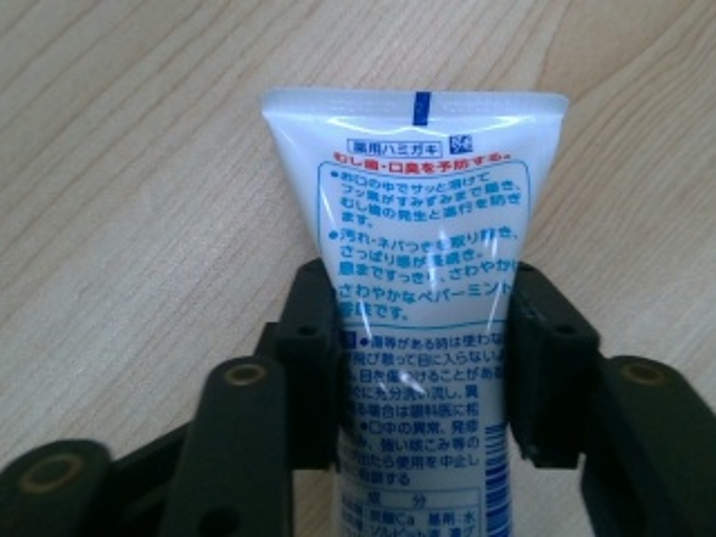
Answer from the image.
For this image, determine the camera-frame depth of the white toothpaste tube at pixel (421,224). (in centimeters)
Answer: Around 8.4 centimeters
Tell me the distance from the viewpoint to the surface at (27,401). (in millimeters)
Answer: Around 112 millimeters
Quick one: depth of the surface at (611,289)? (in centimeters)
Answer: Around 11.9 centimeters
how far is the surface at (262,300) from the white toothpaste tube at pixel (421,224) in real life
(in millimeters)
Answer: Around 48 millimeters
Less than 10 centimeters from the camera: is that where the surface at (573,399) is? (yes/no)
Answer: Yes
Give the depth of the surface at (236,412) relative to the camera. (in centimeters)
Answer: Around 6.0 centimeters
